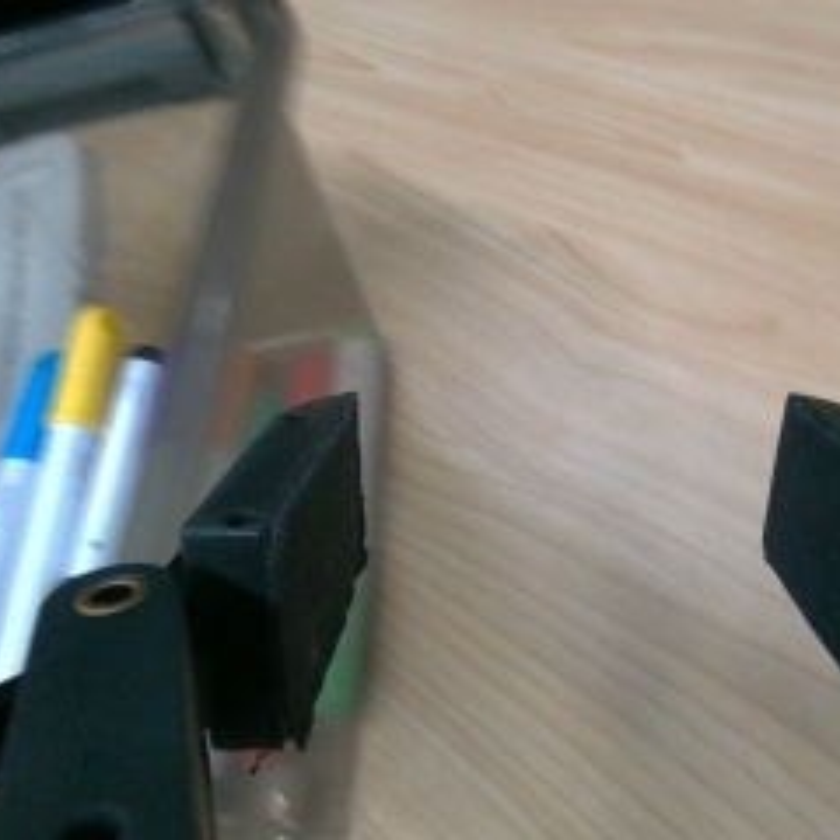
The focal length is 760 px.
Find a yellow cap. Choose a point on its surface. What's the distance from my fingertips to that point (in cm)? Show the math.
Where the fingertips would meet: at (552, 463), depth ~ 11.2 cm
Yellow cap: at (99, 334), depth ~ 26.7 cm
Ahead = object depth - fingertip depth = 26.7 - 11.2 = 15.5 cm
Right of the fingertips ~ -14.7 cm
Down from the fingertips ~ -3.6 cm
Total distance = sqrt(ahead**2 + right**2 + down**2) = sqrt(15.5**2 + (-14.7)**2 + (-3.6)**2) = 21.7 cm
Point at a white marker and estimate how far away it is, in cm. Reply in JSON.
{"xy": [113, 477], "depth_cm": 25.1}
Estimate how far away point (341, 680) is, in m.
0.226
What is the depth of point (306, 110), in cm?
38.7
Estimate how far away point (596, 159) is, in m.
0.319
